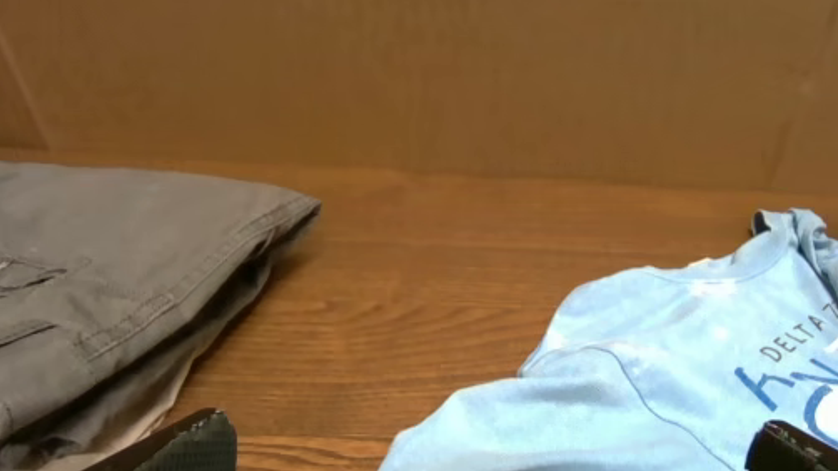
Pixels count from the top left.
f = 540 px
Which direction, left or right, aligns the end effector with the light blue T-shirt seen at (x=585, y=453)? I'm going with right.
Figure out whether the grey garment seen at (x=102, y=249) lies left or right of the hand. Left, no doubt.
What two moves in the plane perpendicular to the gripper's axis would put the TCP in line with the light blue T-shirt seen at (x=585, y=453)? Shift 47 millimetres to the right and 151 millimetres down.
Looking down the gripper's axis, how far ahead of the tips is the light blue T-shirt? Approximately 139 millimetres.
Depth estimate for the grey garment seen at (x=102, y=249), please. Maybe 307 millimetres.
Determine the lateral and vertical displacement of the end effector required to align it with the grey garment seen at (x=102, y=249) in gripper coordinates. To line the gripper up with the grey garment seen at (x=102, y=249) in its own frame, it should move 225 millimetres to the left and 63 millimetres down.
